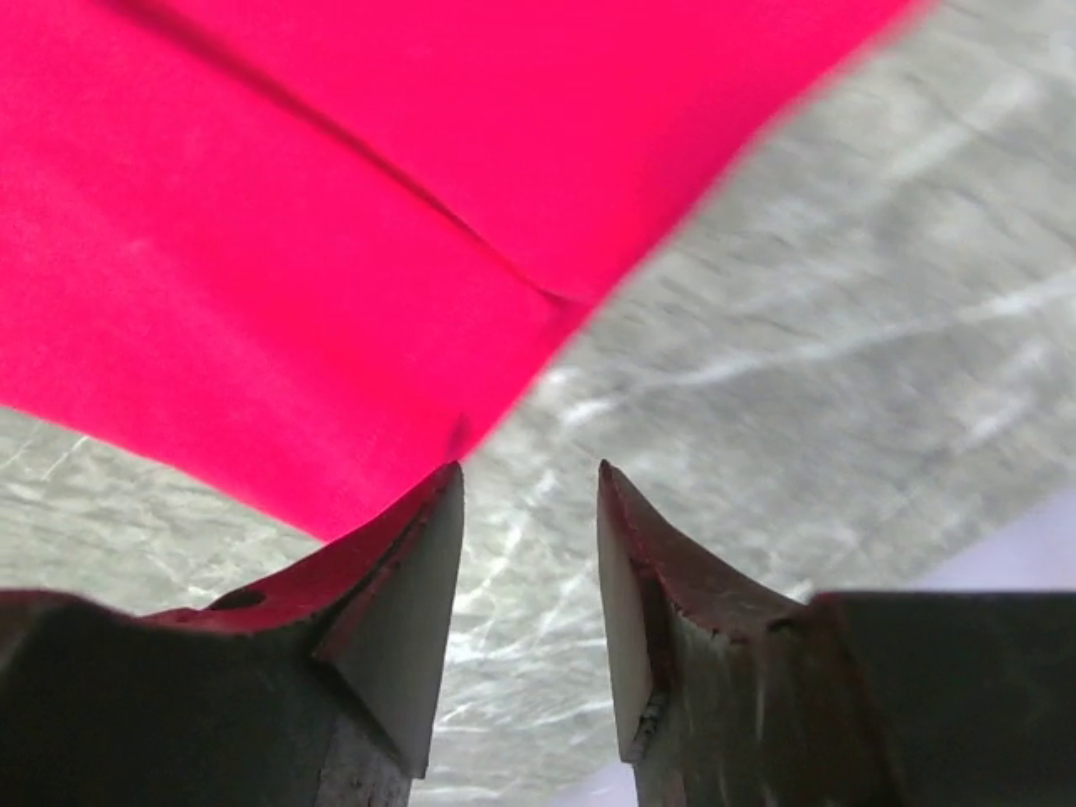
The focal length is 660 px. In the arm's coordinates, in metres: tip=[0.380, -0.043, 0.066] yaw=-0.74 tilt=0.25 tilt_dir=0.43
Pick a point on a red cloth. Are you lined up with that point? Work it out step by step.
Red cloth: pixel (308, 231)
Going straight down, the gripper lands at: (516, 353)
Offset right in the picture ≈ -0.050 m
Offset up in the picture ≈ 0.040 m
Picture right, in the arm's axes = (cos(yaw), sin(yaw)) = (cos(-0.74), sin(-0.74)) = (0.738, -0.674)
Picture up, in the arm's axes = (-sin(yaw), cos(yaw)) = (0.674, 0.738)
Move = offset right × picture right + offset up × picture up = -0.050 × (0.738, -0.674) + 0.040 × (0.674, 0.738) = (-0.010, 0.063) m
Target = tip + move = (0.380, -0.043) + (-0.010, 0.063) = (0.370, 0.020) m
Distance to move = √((-0.010)² + 0.063²) = 0.064 m
Lined up (within 0.02 m)? 0.064 ≥ 0.02, so no
